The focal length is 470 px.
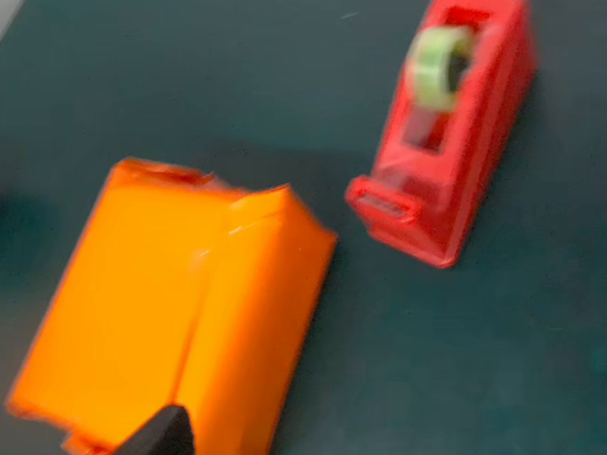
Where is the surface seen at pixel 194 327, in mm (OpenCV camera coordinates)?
(-54, 48, 281)

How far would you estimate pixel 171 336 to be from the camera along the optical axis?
0.286 metres

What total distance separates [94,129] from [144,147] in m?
0.080

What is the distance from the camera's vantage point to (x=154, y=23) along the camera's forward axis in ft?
1.762

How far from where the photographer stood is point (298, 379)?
321 mm

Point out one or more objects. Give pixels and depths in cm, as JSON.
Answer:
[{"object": "tape dispenser", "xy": [449, 120], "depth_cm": 26.3}, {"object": "paper", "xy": [165, 317], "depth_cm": 29.3}]

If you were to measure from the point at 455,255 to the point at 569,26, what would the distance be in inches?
6.85

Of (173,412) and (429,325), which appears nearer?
(173,412)

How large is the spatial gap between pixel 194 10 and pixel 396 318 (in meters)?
0.383

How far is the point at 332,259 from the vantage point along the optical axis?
1.093 ft

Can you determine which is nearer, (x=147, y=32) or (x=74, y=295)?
(x=74, y=295)

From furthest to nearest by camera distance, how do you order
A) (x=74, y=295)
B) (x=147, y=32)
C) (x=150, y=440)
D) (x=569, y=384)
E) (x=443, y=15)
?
(x=147, y=32) > (x=74, y=295) > (x=443, y=15) > (x=569, y=384) > (x=150, y=440)

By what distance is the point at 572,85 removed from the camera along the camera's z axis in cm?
27.6

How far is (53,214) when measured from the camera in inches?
19.84

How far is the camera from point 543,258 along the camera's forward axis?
0.849ft

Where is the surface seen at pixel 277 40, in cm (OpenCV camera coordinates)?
(-2.1, -16.2, 43.2)

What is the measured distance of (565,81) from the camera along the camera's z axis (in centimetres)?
27.9

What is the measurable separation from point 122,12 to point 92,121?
0.456 ft
